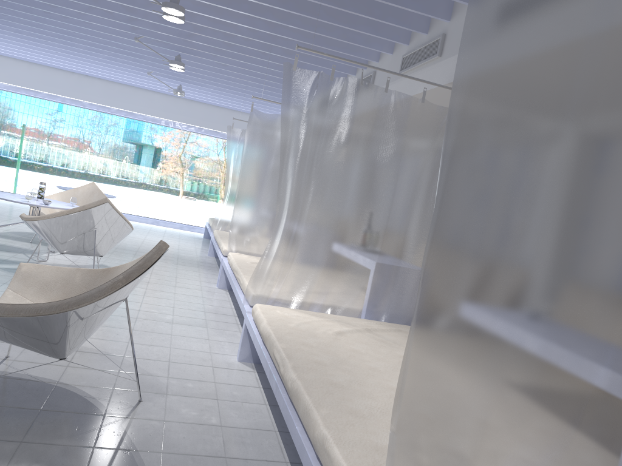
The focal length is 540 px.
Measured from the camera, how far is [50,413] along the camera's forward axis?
222 cm

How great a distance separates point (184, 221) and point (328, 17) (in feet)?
27.9

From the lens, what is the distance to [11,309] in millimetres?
1960

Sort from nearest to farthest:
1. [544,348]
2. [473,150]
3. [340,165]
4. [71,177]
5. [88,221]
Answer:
[473,150], [544,348], [340,165], [88,221], [71,177]

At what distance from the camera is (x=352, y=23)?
4.24m

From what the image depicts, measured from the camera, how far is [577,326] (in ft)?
4.26

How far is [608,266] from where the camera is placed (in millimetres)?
1330

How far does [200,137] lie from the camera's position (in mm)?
11914

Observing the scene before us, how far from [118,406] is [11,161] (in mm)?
10452

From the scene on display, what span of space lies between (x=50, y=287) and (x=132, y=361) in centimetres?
61

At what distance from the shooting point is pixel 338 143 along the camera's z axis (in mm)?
3371

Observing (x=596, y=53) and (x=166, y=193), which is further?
(x=166, y=193)

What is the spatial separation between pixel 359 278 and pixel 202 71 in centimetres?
493

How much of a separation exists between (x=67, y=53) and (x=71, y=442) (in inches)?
288

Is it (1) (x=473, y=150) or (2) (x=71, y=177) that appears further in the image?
(2) (x=71, y=177)

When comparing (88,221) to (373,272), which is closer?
(373,272)

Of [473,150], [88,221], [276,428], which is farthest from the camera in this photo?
[88,221]

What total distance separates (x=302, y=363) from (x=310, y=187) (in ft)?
4.71

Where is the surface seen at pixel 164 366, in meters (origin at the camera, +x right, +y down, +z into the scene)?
(-0.81, 0.75, 3.00)

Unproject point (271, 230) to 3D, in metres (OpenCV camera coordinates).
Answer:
(-0.41, -0.03, 5.58)

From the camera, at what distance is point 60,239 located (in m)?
4.46

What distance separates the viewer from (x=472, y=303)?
1253mm

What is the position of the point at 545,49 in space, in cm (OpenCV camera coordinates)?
(53, -41, 121)
